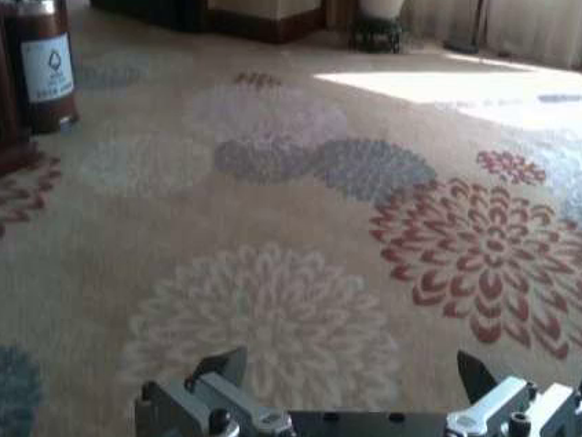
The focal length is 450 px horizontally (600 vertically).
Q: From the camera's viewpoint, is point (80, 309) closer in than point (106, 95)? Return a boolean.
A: true
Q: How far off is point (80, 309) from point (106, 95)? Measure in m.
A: 0.97 metres
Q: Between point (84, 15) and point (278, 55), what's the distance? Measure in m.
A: 1.18 metres
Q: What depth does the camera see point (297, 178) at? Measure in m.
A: 1.18 metres
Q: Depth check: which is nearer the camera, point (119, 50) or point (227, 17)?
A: point (119, 50)
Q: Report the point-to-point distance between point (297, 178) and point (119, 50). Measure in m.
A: 1.30 metres
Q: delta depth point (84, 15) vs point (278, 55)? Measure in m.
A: 0.38 metres
